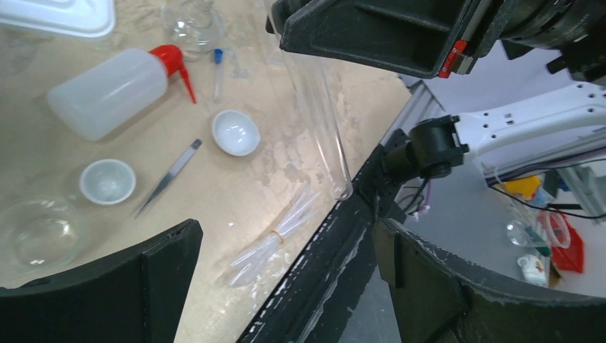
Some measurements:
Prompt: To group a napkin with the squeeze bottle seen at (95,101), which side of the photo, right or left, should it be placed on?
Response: Left.

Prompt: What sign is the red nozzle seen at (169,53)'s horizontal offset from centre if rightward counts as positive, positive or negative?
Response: Negative.

